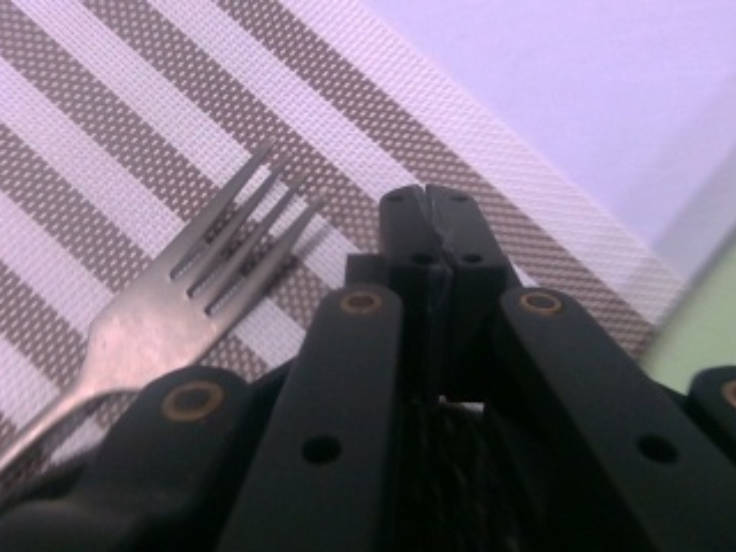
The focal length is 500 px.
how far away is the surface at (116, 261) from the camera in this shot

Approximately 11.5 cm

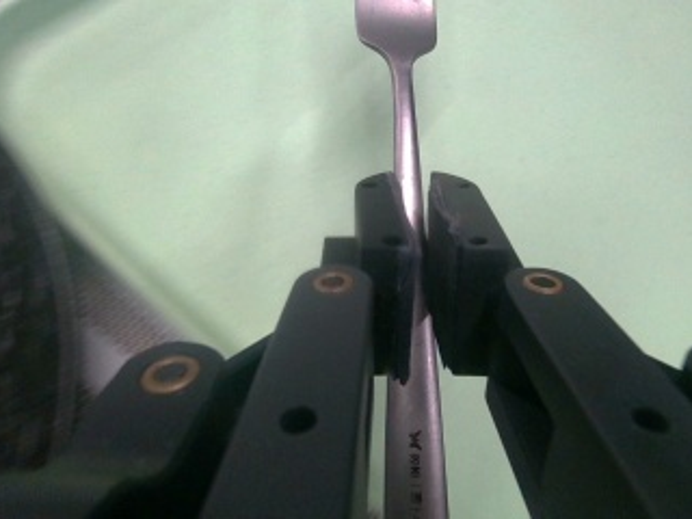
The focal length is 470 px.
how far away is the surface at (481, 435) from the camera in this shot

Approximately 14.4 cm

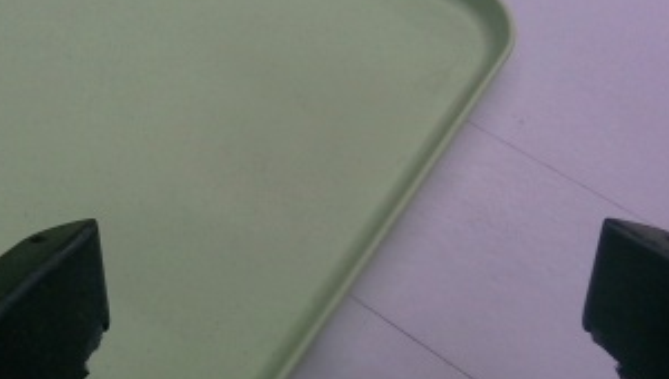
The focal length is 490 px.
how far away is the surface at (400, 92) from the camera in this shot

Approximately 21.0 cm

